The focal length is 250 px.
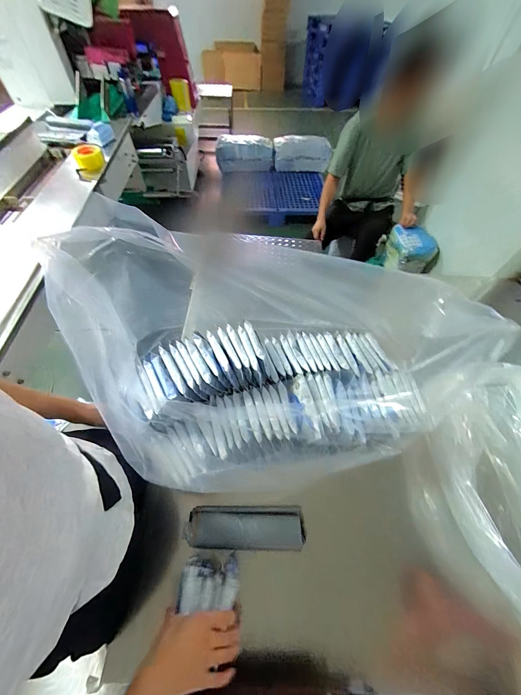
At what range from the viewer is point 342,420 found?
47.5 centimetres

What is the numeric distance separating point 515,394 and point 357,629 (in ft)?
2.555

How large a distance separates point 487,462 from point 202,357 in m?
0.730

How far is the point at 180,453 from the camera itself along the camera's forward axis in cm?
45.8

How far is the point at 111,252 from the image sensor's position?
303mm

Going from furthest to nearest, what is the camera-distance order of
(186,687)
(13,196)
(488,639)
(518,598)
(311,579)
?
(13,196) → (311,579) → (488,639) → (518,598) → (186,687)

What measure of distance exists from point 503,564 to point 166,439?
2.179ft

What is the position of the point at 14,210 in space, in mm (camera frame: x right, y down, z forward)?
(-1071, -581, 1111)

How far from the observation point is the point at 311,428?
49.7cm

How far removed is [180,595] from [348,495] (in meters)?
0.709

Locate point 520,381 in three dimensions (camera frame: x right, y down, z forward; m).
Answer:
(0.621, 0.088, 0.610)

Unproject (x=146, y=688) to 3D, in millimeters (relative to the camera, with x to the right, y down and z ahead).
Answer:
(-142, 424, 277)

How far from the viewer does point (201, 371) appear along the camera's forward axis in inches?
20.13

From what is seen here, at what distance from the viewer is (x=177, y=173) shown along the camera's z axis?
7.611 ft

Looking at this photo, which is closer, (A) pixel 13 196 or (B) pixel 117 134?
(A) pixel 13 196

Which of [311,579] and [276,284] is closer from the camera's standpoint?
[276,284]

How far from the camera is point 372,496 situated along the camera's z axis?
0.879 meters

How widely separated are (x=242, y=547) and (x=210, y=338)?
43.5cm

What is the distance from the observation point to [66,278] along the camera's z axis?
269 millimetres

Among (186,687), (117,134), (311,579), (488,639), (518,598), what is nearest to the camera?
(186,687)

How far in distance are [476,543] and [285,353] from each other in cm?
54.4

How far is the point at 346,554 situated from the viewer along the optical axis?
81.3 centimetres

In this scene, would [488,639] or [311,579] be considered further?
[311,579]
